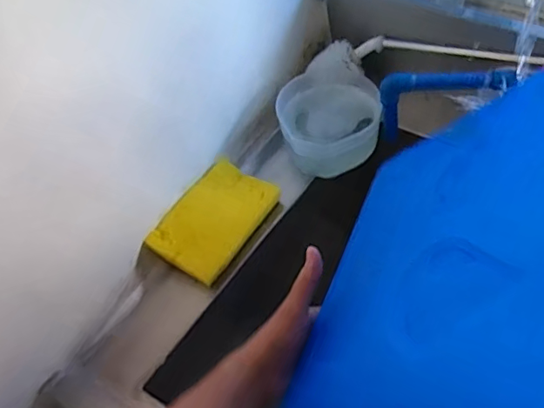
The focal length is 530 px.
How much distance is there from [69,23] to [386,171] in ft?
1.09

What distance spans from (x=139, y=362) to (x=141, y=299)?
0.08m

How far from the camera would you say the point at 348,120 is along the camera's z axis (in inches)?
28.53

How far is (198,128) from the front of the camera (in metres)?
0.66

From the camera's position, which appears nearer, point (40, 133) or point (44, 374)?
point (40, 133)

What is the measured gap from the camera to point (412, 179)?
48.6 centimetres

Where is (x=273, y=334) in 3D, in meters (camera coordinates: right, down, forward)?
(0.005, 0.114, 0.489)

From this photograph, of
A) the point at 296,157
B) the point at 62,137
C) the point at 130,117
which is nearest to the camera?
the point at 62,137

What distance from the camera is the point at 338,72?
752mm

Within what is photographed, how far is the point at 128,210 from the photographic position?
2.008 feet

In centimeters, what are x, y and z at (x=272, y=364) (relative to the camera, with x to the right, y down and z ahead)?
(0.4, 13.9, 49.0)

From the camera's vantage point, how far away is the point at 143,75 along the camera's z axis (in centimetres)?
55.5

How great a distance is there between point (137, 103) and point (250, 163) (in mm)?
224

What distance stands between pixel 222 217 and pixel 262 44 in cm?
24.1

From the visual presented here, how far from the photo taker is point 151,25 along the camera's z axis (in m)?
0.54

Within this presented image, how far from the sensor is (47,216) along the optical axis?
0.51 metres

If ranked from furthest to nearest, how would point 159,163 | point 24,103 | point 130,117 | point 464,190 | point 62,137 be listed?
point 159,163 > point 130,117 > point 62,137 > point 24,103 > point 464,190

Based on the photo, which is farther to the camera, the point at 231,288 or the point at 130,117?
the point at 231,288

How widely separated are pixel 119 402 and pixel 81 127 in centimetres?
28.4

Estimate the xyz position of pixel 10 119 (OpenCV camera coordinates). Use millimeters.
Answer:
(-196, -67, 436)

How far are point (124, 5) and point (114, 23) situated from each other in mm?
19

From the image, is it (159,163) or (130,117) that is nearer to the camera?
(130,117)

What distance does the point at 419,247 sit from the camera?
1.339 ft
